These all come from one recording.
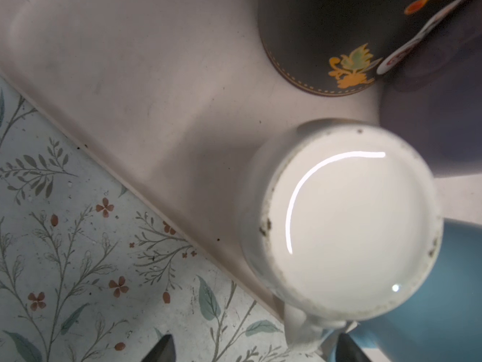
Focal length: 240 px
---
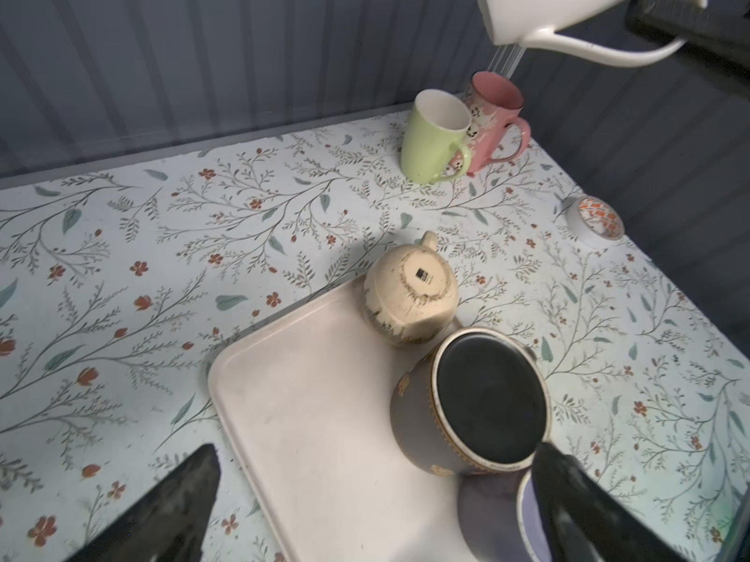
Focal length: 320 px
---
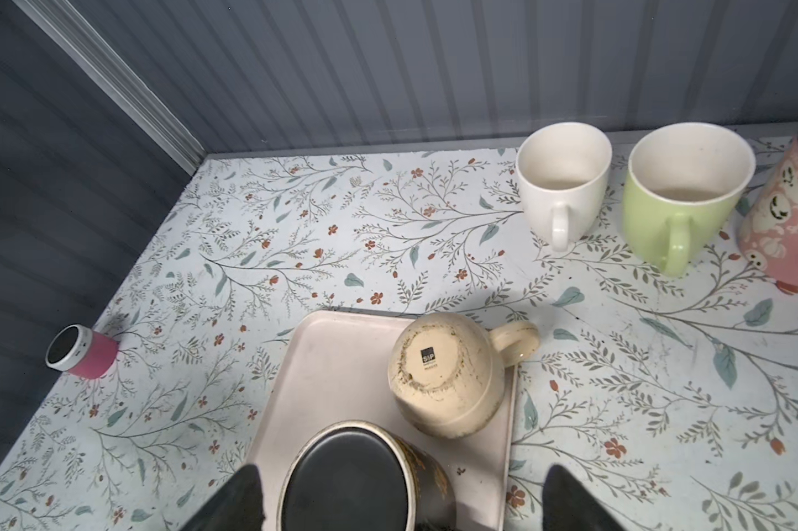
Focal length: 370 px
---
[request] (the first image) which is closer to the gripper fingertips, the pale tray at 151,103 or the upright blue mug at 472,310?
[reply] The upright blue mug
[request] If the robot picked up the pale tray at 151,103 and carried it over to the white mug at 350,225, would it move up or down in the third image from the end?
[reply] Down
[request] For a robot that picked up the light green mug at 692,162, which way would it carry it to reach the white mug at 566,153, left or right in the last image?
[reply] Left
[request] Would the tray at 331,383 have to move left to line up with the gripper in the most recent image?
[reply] No
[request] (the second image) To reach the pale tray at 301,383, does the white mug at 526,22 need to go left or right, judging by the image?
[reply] Left
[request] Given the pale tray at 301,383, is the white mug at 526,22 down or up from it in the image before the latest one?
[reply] Up
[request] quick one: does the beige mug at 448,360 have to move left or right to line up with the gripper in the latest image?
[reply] Left
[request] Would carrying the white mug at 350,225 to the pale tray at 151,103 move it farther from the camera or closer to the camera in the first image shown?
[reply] Farther
